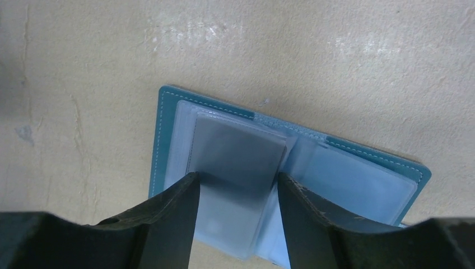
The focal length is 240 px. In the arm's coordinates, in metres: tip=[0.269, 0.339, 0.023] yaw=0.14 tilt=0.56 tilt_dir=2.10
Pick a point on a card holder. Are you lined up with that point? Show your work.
Card holder: at (163, 120)
Where the gripper would land: (239, 180)
Gap right in the image ≈ -0.049 m
Gap up in the image ≈ 0.034 m
Image right, in the arm's axes = (cos(yaw), sin(yaw)) = (cos(0.14), sin(0.14)) = (0.990, 0.140)
Image up, in the arm's axes = (-sin(yaw), cos(yaw)) = (-0.140, 0.990)
Move = gap right × image right + gap up × image up = -0.049 × (0.990, 0.140) + 0.034 × (-0.140, 0.990) = (-0.053, 0.027) m
Target = tip + move = (0.269, 0.339) + (-0.053, 0.027) = (0.216, 0.366) m
Length of the move = √((-0.053)² + 0.027²) = 0.059 m
Lined up (within 0.02 m)? 0.059 ≥ 0.02, so no
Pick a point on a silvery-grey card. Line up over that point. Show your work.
Silvery-grey card: at (237, 154)
Where the gripper would land: (239, 180)
Gap right in the image ≈ -0.001 m
Gap up in the image ≈ 0.017 m
Image right, in the arm's axes = (cos(yaw), sin(yaw)) = (cos(0.14), sin(0.14)) = (0.990, 0.140)
Image up, in the arm's axes = (-sin(yaw), cos(yaw)) = (-0.140, 0.990)
Move = gap right × image right + gap up × image up = -0.001 × (0.990, 0.140) + 0.017 × (-0.140, 0.990) = (-0.003, 0.017) m
Target = tip + move = (0.269, 0.339) + (-0.003, 0.017) = (0.266, 0.356) m
Length of the move = √((-0.003)² + 0.017²) = 0.017 m
Lined up before moving (within 0.02 m)? 0.017 < 0.02, so yes
